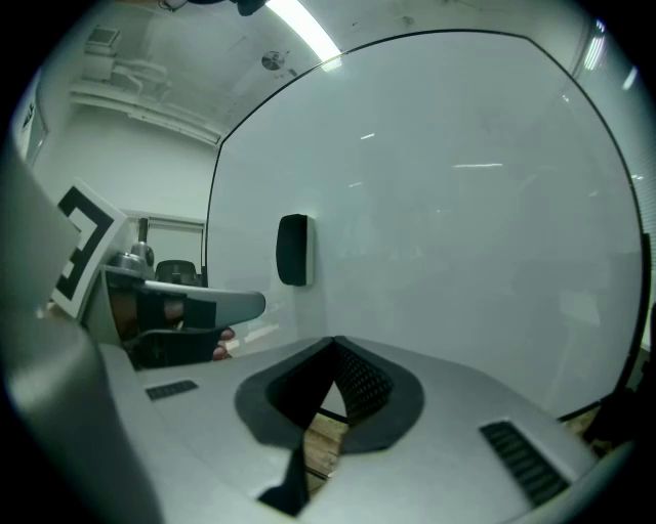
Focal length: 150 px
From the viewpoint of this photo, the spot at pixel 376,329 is 19.0 cm away.
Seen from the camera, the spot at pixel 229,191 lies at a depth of 40.2 cm.
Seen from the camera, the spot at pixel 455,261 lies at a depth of 14.7 cm.
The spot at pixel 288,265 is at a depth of 23.2 cm.
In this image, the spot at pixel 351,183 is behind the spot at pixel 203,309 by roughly 13.0 cm.
